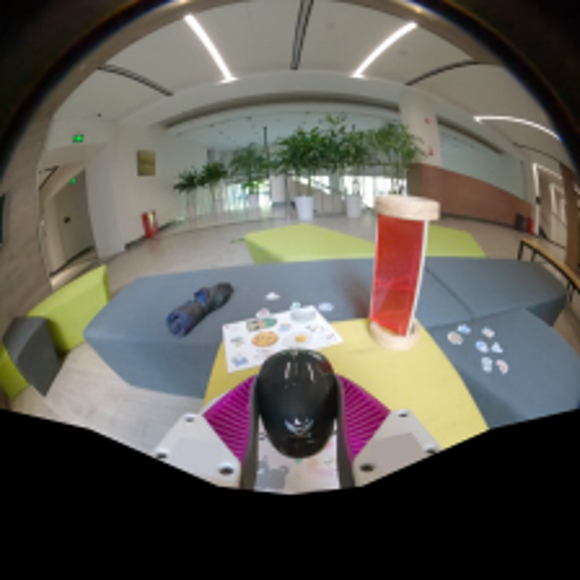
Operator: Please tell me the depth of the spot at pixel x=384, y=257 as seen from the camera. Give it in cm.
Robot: About 33.7 centimetres.
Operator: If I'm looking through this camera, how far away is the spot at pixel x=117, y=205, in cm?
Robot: It's about 332.5 centimetres away.
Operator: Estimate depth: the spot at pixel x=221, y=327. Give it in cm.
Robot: 55.2 centimetres, roughly.
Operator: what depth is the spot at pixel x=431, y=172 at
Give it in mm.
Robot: Close to 3542 millimetres.
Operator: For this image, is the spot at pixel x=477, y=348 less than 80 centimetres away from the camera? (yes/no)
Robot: yes
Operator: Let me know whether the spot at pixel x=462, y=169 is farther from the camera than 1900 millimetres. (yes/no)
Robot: yes
